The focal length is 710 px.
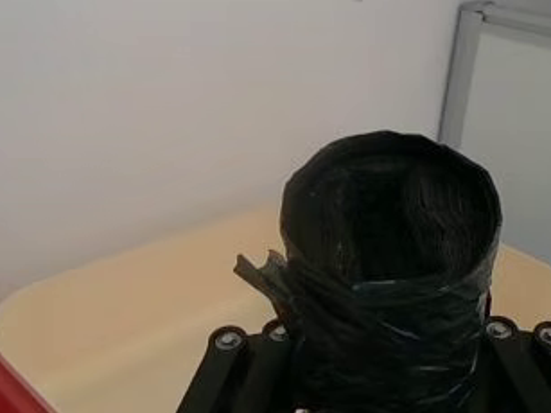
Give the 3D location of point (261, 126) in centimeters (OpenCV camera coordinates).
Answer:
(-1.1, -7.0, 62.6)

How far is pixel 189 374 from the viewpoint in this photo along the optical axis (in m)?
0.567

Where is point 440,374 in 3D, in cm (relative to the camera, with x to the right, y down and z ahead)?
(3.3, 3.4, 13.9)

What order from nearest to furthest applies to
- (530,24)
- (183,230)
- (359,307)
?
1. (359,307)
2. (183,230)
3. (530,24)

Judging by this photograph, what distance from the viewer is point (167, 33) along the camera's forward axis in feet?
1.724

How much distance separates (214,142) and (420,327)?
0.476 meters

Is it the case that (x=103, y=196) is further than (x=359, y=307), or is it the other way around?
(x=103, y=196)

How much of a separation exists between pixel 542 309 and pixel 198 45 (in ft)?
1.157

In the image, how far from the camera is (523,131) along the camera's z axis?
0.772 metres

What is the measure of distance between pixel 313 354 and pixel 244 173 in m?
0.494

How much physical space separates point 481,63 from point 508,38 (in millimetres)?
42

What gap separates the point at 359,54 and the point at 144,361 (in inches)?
13.52

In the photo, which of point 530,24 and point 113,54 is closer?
point 113,54

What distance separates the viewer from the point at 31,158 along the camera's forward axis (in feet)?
1.615

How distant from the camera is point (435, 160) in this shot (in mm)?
147

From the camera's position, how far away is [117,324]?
1.685ft

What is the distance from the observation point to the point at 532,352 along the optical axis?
14.9 cm

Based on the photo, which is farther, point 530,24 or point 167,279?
point 530,24

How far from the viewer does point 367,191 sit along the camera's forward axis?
0.151m

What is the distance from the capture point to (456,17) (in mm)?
770

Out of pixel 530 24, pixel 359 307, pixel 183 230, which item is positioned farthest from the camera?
pixel 530 24

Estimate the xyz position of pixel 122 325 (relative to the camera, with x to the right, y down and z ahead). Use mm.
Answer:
(-107, 85, 518)

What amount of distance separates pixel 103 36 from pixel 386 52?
31.2cm
